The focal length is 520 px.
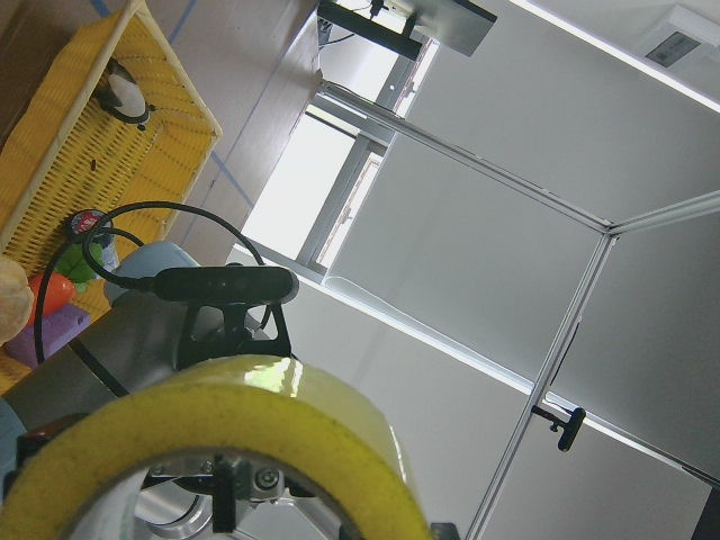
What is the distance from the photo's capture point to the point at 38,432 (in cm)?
19.1

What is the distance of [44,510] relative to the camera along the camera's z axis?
0.371 feet

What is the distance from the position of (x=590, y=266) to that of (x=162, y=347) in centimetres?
127.3

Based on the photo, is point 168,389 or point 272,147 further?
point 272,147

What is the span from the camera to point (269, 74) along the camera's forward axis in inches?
40.18

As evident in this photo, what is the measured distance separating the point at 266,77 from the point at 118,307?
753 millimetres

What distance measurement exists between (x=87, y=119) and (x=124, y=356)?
0.308 meters

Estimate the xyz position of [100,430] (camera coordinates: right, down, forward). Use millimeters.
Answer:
(-57, 35, 114)

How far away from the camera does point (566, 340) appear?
4.416 ft

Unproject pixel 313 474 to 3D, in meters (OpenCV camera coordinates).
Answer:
(-0.010, 0.044, 0.113)

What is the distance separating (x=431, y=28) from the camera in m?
1.150

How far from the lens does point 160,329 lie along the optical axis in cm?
36.1

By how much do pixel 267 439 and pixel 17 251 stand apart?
20.61 inches

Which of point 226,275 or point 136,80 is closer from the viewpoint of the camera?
point 226,275

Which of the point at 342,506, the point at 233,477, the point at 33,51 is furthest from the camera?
the point at 33,51

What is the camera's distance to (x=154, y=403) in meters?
0.114

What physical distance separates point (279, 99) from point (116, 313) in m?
0.896

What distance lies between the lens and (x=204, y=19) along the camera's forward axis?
2.218 ft

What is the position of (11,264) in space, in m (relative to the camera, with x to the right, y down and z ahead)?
(-0.313, -0.006, 0.469)

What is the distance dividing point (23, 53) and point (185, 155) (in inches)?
10.69

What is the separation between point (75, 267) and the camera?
1.929 feet

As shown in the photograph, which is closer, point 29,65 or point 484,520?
point 29,65

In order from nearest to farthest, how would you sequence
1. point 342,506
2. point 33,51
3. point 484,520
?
1. point 342,506
2. point 33,51
3. point 484,520
